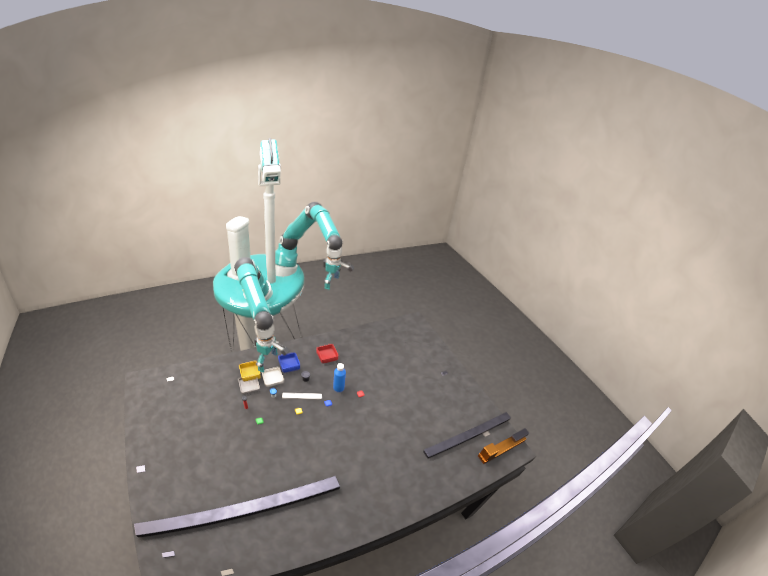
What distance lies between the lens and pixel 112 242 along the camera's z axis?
2.771 meters

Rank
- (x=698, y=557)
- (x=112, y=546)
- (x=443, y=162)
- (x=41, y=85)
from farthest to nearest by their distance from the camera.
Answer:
(x=443, y=162) > (x=41, y=85) > (x=698, y=557) > (x=112, y=546)

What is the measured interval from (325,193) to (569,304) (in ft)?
8.526

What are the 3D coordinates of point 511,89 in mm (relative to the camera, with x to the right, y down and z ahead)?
(1295, -2016, 3239)

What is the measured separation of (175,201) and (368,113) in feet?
6.462

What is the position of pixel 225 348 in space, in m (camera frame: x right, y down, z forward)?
(-1.284, 0.490, 2.786)

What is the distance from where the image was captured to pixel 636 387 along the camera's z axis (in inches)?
101.38

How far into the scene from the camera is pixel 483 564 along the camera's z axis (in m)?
0.566

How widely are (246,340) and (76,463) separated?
155.3 cm

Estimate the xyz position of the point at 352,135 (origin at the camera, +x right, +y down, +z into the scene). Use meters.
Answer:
(-0.301, -1.459, 3.332)

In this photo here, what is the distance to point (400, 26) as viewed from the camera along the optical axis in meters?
2.828

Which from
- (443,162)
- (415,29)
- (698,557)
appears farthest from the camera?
(443,162)

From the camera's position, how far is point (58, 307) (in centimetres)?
272.4

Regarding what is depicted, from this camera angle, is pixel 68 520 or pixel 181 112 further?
pixel 181 112

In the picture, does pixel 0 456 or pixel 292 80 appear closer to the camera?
pixel 0 456

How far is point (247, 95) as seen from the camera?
2.665 metres

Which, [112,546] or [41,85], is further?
[41,85]

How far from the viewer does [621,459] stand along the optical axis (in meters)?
0.780

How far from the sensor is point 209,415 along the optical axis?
4.711ft

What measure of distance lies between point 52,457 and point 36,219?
80.72 inches

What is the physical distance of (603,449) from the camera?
2.394 metres

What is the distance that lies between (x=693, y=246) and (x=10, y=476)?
510.5cm

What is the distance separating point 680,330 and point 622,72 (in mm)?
2060
